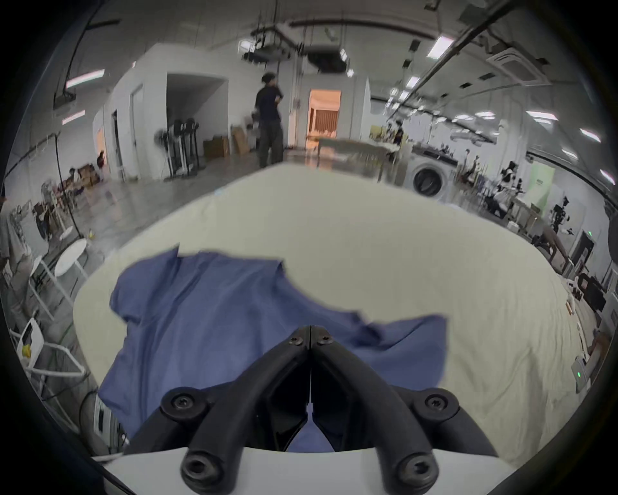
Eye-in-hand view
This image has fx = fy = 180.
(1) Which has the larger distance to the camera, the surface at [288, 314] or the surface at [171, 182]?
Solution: Between the surface at [171, 182] and the surface at [288, 314], the one that lies farther from the camera is the surface at [171, 182].
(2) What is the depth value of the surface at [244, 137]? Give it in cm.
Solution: From where the picture was taken, the surface at [244, 137] is about 453.8 cm away.
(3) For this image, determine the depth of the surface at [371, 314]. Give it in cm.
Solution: The depth of the surface at [371, 314] is 25.8 cm.
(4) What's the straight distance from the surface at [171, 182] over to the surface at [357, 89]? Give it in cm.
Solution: The distance from the surface at [171, 182] to the surface at [357, 89] is 632.6 cm.
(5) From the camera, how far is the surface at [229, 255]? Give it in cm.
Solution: In camera coordinates, the surface at [229, 255] has a depth of 32.5 cm.
